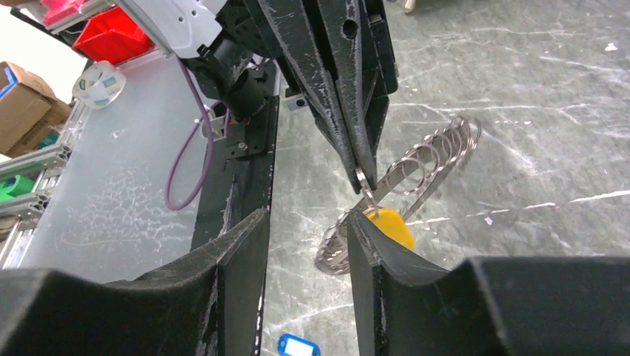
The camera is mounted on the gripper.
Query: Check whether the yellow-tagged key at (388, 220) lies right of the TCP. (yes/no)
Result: yes
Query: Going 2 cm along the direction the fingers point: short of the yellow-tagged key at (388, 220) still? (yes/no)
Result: no
